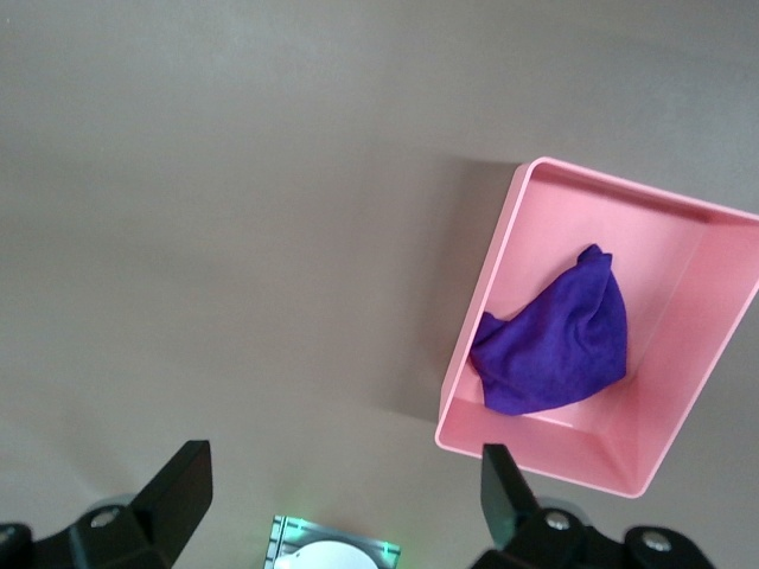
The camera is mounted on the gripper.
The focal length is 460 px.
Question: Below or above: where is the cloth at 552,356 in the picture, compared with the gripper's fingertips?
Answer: above

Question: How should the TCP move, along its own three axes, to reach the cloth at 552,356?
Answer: right by 21.5 centimetres, down by 6.6 centimetres, forward by 37.0 centimetres

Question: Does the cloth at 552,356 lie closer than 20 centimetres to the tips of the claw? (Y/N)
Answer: N

